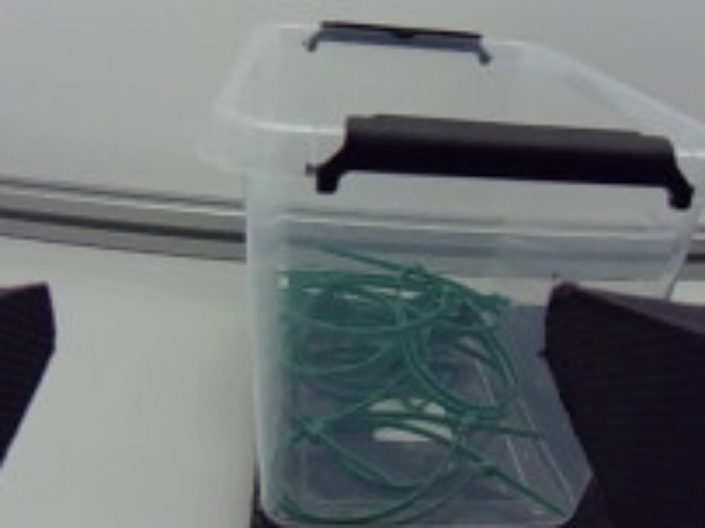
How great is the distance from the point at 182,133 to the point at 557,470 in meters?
0.425

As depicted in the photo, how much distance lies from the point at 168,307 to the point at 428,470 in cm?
27.6

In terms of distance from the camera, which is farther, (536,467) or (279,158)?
(536,467)

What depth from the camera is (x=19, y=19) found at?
57.5 centimetres

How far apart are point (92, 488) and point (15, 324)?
0.280m

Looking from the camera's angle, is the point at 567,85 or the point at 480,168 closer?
the point at 480,168

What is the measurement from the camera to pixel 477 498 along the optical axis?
31.7cm

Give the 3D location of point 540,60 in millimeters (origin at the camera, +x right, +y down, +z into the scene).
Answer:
(117, -122, 465)

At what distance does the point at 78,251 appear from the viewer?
58.8 centimetres

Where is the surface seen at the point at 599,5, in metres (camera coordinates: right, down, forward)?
(0.205, -0.203, 0.596)

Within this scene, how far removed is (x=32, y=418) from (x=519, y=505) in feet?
0.797

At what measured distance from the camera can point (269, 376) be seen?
281 mm

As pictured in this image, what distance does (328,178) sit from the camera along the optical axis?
0.737 feet

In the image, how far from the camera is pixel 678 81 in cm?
62.5

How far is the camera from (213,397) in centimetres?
43.4

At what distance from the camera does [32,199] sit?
589mm

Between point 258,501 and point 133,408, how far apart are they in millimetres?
112

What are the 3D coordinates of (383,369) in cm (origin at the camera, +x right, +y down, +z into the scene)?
(1.1, 3.8, 28.0)

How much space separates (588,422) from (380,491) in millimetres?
221

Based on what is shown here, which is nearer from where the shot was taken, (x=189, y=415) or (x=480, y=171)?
(x=480, y=171)

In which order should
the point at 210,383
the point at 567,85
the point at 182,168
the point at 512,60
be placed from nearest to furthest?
the point at 567,85, the point at 210,383, the point at 512,60, the point at 182,168

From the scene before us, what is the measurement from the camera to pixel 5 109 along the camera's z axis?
1.979 feet

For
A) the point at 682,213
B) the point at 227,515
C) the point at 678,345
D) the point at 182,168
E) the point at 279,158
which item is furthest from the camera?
the point at 182,168
